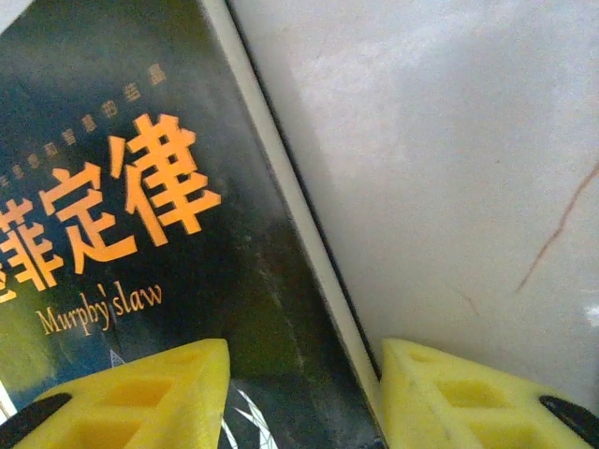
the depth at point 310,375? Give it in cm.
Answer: It's about 8.5 centimetres away.
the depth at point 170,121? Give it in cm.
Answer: It's about 7.9 centimetres away.
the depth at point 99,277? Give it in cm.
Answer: It's about 10.3 centimetres away.
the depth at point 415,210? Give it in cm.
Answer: It's about 7.8 centimetres away.
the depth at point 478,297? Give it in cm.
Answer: It's about 7.9 centimetres away.
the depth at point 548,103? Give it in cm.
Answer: It's about 6.4 centimetres away.
